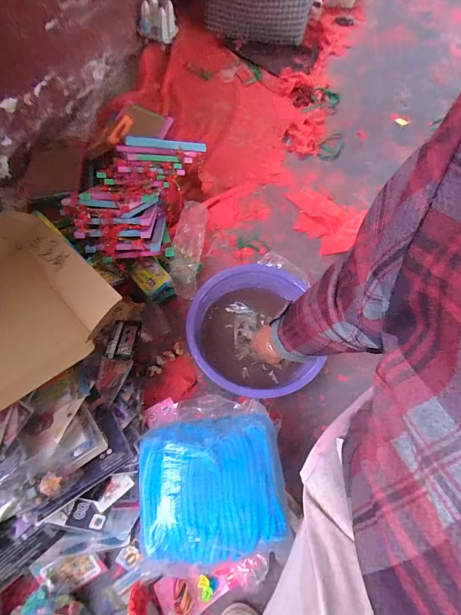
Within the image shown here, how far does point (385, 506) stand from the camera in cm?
16.3

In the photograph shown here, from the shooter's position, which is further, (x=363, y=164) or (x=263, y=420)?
(x=363, y=164)

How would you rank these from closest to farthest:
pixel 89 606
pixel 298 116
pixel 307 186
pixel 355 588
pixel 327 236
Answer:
pixel 355 588 → pixel 89 606 → pixel 327 236 → pixel 307 186 → pixel 298 116

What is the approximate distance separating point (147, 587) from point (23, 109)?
1.201 metres

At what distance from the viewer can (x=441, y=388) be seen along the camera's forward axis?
16.1cm

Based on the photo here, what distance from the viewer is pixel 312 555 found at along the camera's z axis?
271 millimetres

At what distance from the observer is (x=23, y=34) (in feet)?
2.735

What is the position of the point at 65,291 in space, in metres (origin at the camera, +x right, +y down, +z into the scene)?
(-0.309, -0.031, 0.611)

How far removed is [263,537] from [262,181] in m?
0.911

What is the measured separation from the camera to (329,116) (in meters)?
1.190

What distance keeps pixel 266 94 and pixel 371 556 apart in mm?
1408

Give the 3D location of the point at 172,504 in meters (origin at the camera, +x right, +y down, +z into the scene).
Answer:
(-0.085, 0.286, 0.474)

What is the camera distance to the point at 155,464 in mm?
504

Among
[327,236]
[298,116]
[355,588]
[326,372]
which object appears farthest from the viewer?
[298,116]

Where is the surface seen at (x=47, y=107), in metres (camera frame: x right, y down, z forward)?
(-0.570, -0.622, 1.020)

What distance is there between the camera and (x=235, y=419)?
1.870 feet

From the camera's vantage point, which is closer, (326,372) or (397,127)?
(326,372)

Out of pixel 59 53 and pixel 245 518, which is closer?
pixel 245 518

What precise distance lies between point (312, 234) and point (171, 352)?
520 millimetres

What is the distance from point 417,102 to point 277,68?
2.122 ft

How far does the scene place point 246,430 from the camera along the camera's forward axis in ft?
1.758

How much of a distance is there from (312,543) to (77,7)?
1491 millimetres

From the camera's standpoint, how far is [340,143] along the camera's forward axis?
1.126 meters
